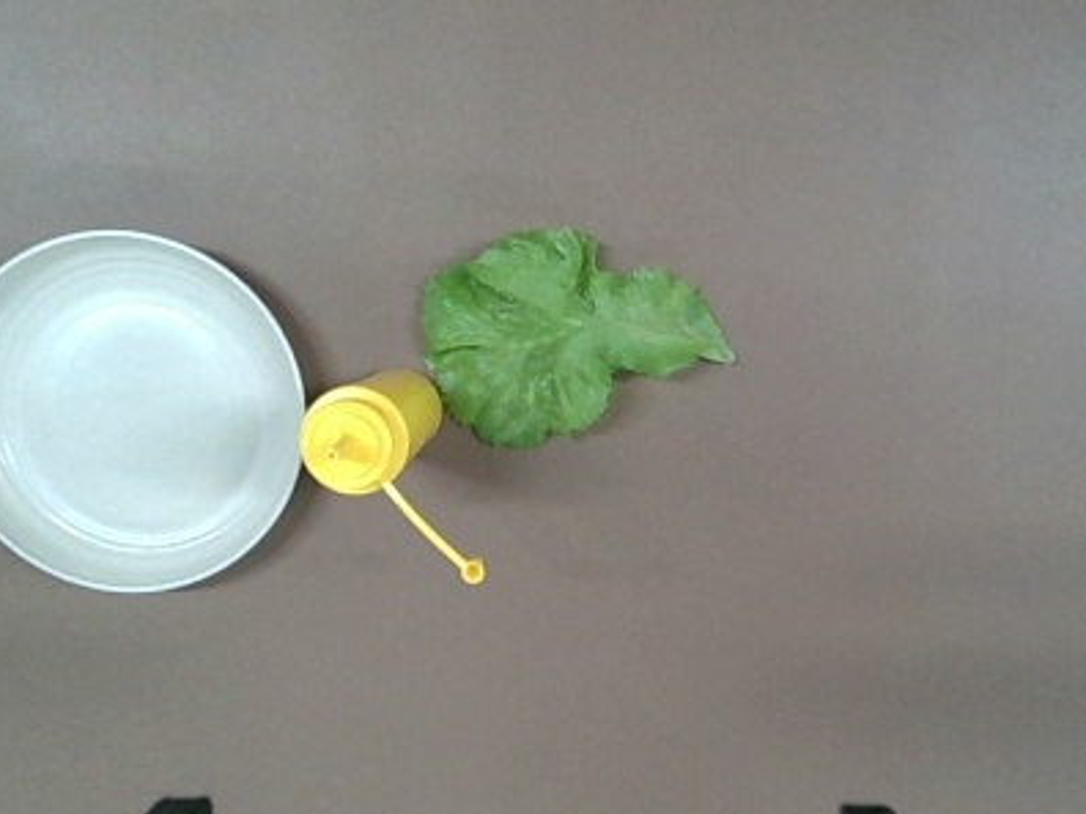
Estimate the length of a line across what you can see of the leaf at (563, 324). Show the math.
Physical size ≈ 10.4 cm
Opposite edges: (520, 234), (604, 410)
Apparent size = sqrt((604 - 520)^2 + (410 - 234)^2) = 195 px
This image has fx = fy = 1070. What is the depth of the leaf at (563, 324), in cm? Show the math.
Distance from the camera = focal length * physical size / apparent size = 1070 * 10.4 / 195 = 57.1 cm
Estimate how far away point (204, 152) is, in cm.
57.8
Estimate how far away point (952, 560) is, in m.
0.62
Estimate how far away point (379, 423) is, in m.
0.45
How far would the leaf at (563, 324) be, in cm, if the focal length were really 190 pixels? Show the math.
Distance from the camera = focal length * physical size / apparent size = 190 * 10.4 / 195 = 10.1 cm
